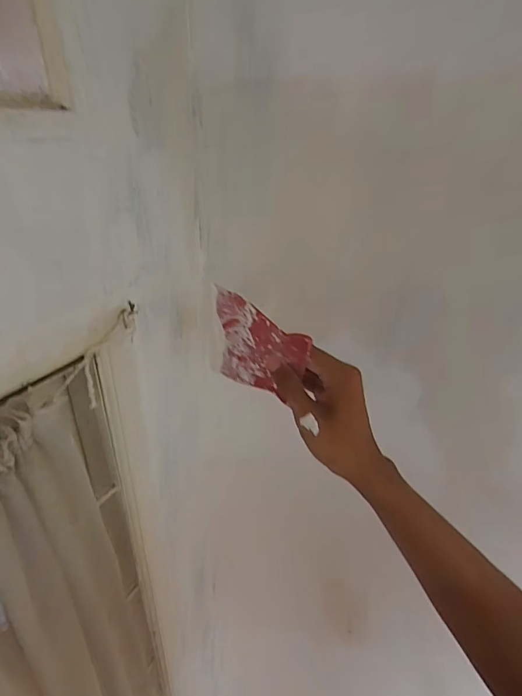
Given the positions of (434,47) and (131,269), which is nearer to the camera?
(434,47)

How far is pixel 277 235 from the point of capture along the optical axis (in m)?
0.474

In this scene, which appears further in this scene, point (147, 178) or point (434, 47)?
point (147, 178)

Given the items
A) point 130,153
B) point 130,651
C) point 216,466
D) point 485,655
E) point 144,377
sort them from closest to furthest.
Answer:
1. point 485,655
2. point 130,153
3. point 144,377
4. point 130,651
5. point 216,466

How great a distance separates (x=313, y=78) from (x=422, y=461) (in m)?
0.458

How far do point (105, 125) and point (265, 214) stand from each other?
18.4cm

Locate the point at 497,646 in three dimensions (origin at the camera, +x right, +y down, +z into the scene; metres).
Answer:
(0.188, 0.237, 0.326)

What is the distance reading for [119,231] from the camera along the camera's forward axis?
421 mm

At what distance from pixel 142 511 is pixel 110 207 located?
410 mm

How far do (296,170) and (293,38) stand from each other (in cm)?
11.9

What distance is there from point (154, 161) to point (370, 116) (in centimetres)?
22.6

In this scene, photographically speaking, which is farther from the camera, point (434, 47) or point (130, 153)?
point (130, 153)

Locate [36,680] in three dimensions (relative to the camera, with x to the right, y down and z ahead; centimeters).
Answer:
(-21.3, 31.6, 38.9)

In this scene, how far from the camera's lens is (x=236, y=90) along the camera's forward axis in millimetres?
448

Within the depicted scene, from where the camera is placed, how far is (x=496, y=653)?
1.072 ft

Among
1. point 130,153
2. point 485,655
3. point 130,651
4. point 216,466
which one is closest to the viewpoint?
point 485,655

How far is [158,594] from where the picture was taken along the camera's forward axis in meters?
0.674

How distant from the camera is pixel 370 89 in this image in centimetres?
37.5

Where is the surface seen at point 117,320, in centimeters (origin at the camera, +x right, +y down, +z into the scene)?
(-15.6, -3.0, 44.6)

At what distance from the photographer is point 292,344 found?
0.354 meters

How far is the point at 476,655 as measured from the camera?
13.38 inches

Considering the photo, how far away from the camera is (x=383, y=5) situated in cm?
35.4

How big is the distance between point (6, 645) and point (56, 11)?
1.740 feet
